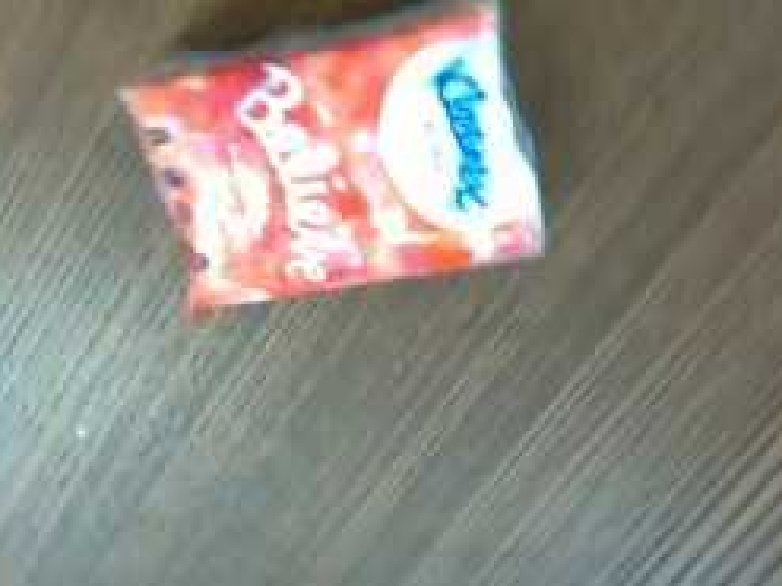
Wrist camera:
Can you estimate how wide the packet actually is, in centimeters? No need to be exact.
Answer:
7 cm
